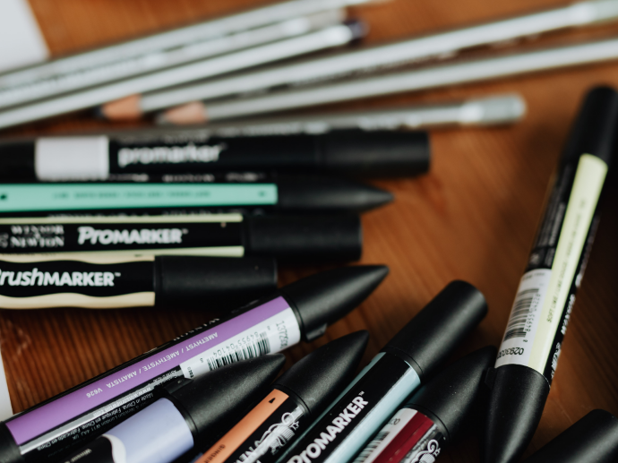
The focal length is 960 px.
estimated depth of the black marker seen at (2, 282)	26.4 cm.
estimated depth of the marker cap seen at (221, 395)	24.6 cm.
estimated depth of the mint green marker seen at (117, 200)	28.7 cm.
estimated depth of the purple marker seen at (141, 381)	25.2 cm.
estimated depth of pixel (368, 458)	23.9 cm.
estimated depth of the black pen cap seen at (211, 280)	26.8 cm.
